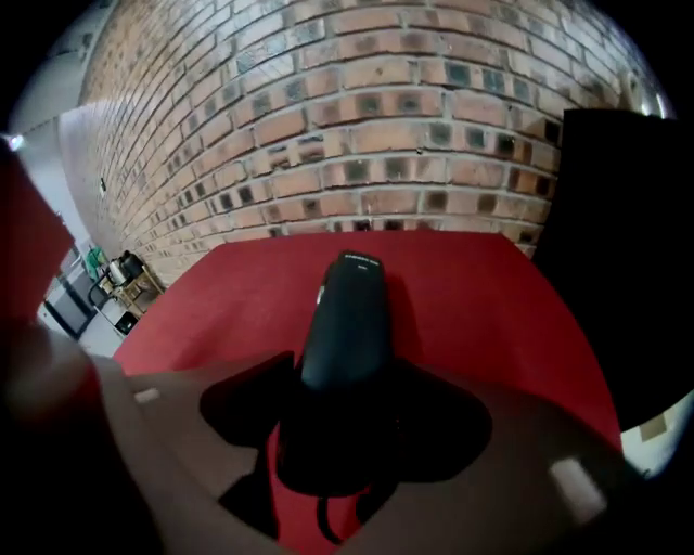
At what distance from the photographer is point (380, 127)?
235 millimetres
